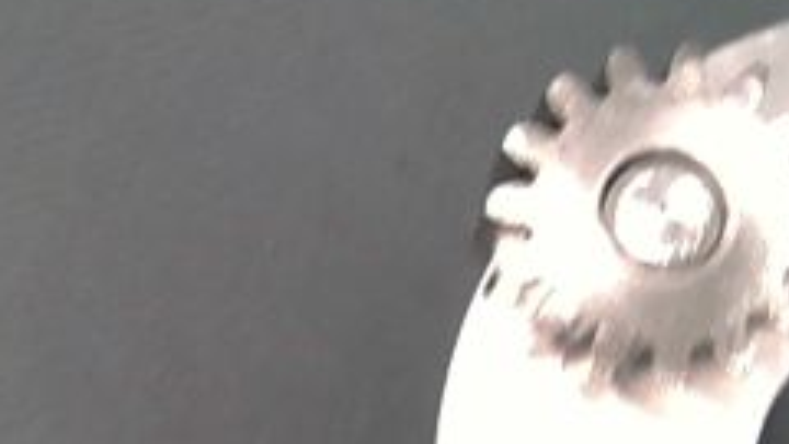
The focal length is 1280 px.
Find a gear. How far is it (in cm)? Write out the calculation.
Position in the image: (659, 238)
Edges: (662, 80), (662, 376)
Span in pixels = 376 − 80 = 296 px
True span ≈ 4.0 cm
Depth = focal length × true span ÷ span in pixels = 1280 × 4.0 ÷ 296 = 17.3 cm
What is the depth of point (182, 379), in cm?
18.6
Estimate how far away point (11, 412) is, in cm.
18.9
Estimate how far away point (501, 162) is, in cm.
18.0
